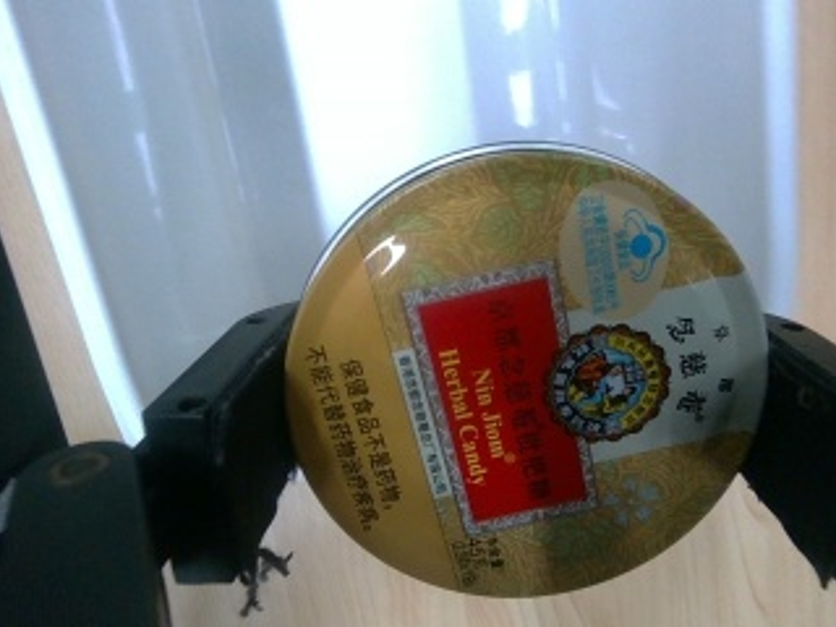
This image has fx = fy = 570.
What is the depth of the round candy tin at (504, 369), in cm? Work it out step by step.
True size ≈ 6.8 cm
Edges: (288, 369), (764, 369)
Apparent size = 764 − 288 = 476 px
Depth = focal length × true size / apparent size = 570 × 6.8 / 476 = 8.1 cm
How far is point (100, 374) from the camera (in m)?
0.256
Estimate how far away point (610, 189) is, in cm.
7.3
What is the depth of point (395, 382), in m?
0.080
